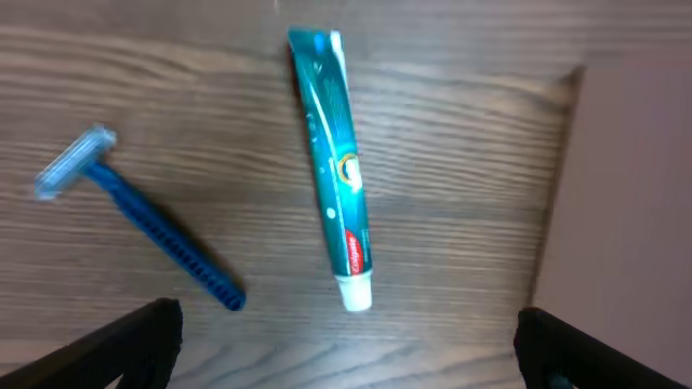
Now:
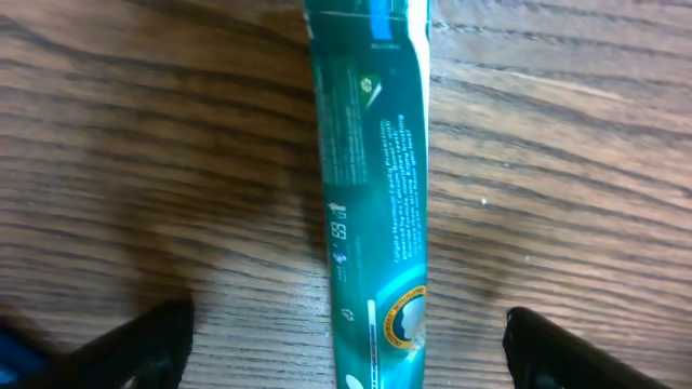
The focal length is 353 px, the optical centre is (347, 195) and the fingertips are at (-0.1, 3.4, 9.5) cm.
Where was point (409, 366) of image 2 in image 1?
[355, 196]
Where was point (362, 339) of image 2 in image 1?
[330, 182]
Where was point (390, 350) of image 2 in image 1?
[343, 183]
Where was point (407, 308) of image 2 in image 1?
[347, 162]
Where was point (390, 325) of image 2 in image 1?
[341, 170]
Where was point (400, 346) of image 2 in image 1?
[347, 182]
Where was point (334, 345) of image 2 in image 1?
[319, 195]
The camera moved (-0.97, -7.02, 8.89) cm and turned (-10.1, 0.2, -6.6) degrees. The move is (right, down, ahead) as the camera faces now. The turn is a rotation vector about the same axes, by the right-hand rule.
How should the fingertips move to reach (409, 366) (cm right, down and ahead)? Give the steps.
Same point in image 1: (355, 196)
Lens distortion: small
With the camera's turn undone = (355, 196) rotated by (10.1, -0.2, 6.6) degrees = (357, 134)
Parallax in y = 134 - 366 = -232 px
Pixels from centre = 134 - 195 = -61 px
Depth = (focal length * move down - pixels from centre * move ahead) / parallax = (353 * (-7.02) - (-61) * 8.89) / (-232) = (-2478.06 - (-542.29)) / (-232) = -1935.77 / (-232) = 8.3 cm
Right of the camera = (x - centre x) * depth / focal length = (409 - 347) * 8.3 / 353 = 1.5 cm
Down from the camera = (y - centre y) * depth / focal length = (366 - 195) * 8.3 / 353 = 4.0 cm
Offset = (right, down, depth) - fingertips = (1.5, 4.0, 8.3) - (-0.1, 3.4, 9.5) = (1.6, 0.6, -1.2) cm
Would closing now pinch that exact spot? yes
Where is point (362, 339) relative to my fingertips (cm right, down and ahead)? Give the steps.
Same point in image 1: (330, 182)
Lens distortion: small
With the camera's turn undone = (330, 182) rotated by (10.1, -0.2, 6.6) degrees = (334, 117)
Parallax in y = 117 - 339 = -222 px
Pixels from centre = 117 - 195 = -78 px
Depth = (focal length * move down - pixels from centre * move ahead) / parallax = (353 * (-7.02) - (-78) * 8.89) / (-222) = (-2478.06 - (-693.42)) / (-222) = -1784.64 / (-222) = 8.0 cm
Right of the camera = (x - centre x) * depth / focal length = (362 - 347) * 8.0 / 353 = 0.3 cm
Down from the camera = (y - centre y) * depth / focal length = (339 - 195) * 8.0 / 353 = 3.3 cm
Offset = (right, down, depth) - fingertips = (0.3, 3.3, 8.0) - (-0.1, 3.4, 9.5) = (0.4, -0.1, -1.5) cm
Would closing now pinch that exact spot? yes
